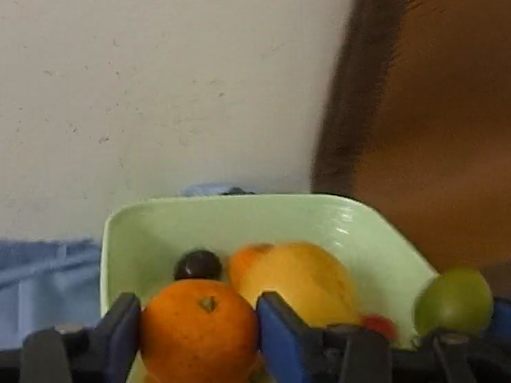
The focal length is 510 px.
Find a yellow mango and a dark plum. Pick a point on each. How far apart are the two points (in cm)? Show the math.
Yellow mango: at (302, 280), depth: about 22.9 cm
Dark plum: at (198, 263), depth: about 29.4 cm
Difference in the image plane: about 4.8 cm
Depth difference = 29.4 - 22.9 = 6.5 cm
Distance = sqrt(difference in the image plane^2 + depth difference^2) = sqrt(4.8^2 + 6.5^2) = 8.1 cm
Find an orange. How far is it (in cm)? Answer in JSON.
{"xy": [198, 343], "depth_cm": 12.9}
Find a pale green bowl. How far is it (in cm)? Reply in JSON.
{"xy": [343, 226], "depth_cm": 32.0}
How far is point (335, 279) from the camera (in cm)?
23.6
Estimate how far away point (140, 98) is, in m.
0.295
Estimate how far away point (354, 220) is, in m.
0.316
